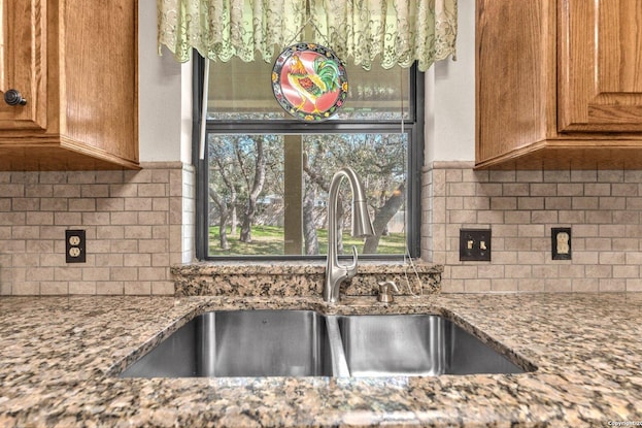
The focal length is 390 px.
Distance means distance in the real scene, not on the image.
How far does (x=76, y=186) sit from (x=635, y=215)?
1.93m

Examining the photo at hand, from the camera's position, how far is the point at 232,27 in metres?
1.29

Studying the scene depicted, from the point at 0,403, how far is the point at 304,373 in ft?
2.70

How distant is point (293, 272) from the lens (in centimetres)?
132

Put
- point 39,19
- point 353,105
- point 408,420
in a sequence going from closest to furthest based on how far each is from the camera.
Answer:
point 408,420, point 39,19, point 353,105

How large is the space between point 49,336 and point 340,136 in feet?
3.63

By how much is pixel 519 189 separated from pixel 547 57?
0.51 meters

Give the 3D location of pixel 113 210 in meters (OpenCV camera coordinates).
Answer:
(-0.71, -0.01, 1.33)

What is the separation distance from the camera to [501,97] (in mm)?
1191

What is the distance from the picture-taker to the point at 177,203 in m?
1.34

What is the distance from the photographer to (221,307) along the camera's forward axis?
1.25 meters

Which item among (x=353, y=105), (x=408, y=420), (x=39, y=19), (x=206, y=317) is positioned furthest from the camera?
(x=353, y=105)

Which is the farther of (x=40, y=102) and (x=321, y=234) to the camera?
(x=321, y=234)

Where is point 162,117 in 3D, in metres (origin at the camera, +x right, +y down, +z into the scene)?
(-0.55, -0.33, 1.35)

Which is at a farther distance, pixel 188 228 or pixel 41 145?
pixel 188 228

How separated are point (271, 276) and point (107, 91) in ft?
2.49

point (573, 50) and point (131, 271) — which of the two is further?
point (131, 271)

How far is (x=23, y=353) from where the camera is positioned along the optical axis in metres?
0.76

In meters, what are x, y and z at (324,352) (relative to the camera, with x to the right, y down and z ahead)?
(0.01, 0.44, 1.23)

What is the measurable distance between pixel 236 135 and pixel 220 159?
0.11 m

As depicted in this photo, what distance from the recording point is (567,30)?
937 millimetres

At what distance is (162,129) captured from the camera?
4.42 ft

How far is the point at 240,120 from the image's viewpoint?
151cm
